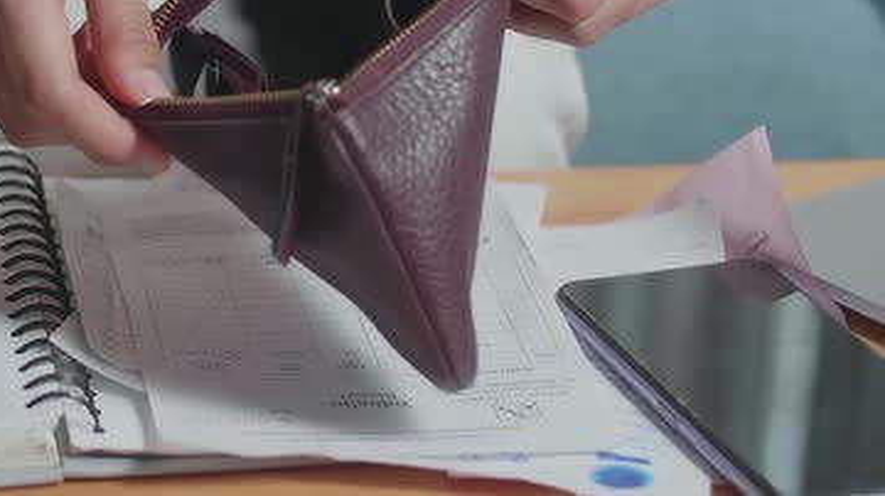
between the pink sticky note and the brown leather wallet which is further from camera
Answer: the pink sticky note
Which one is more in the foreground, point (156, 359) or point (748, 3)?
Answer: point (156, 359)
Judging from the image, how far is the brown leather wallet near (352, 96) from the pink sticky note near (751, 209)?
Answer: 22.1 centimeters
Camera distance of point (394, 234)?
Answer: 72.7 centimeters
Estimate depth: point (601, 372).
Answer: 81.2 centimeters
